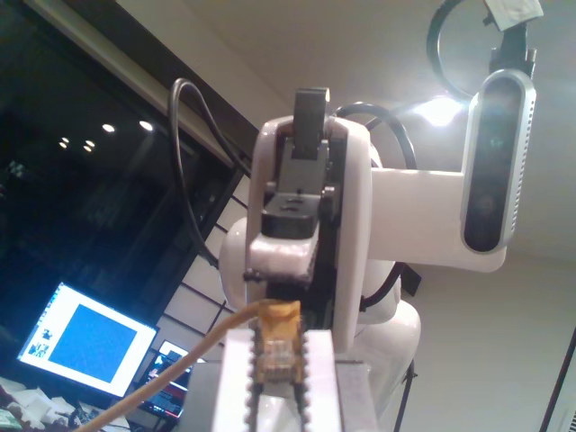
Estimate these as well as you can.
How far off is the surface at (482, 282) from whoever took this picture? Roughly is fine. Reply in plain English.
The z-distance from the camera to the surface at (482, 282) is 350 cm.
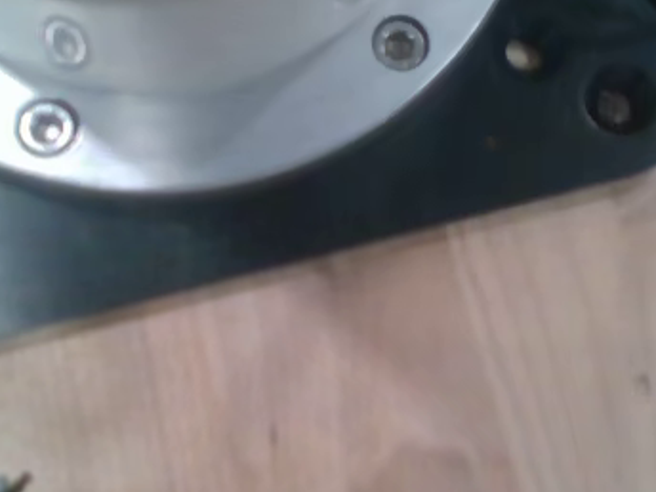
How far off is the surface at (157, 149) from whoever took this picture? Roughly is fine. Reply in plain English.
The z-distance from the camera to the surface at (157, 149) is 17 cm.
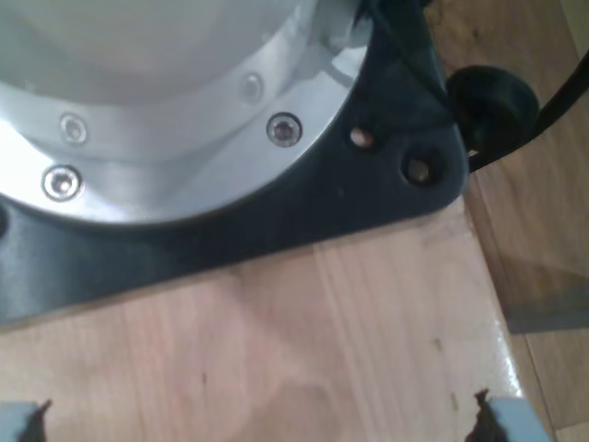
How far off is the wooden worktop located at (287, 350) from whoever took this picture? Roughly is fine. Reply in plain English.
The z-distance from the camera to the wooden worktop located at (287, 350) is 18 cm.
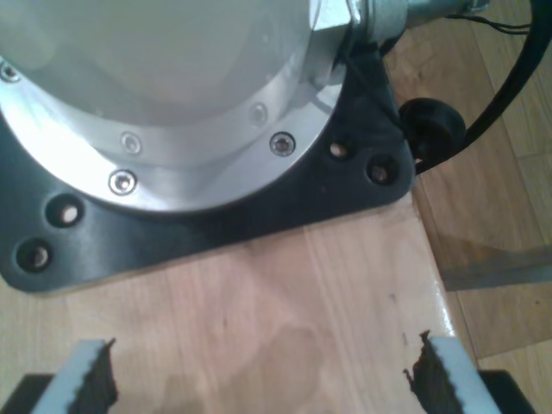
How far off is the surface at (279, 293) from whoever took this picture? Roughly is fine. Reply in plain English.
The z-distance from the camera to the surface at (279, 293) is 18 cm.
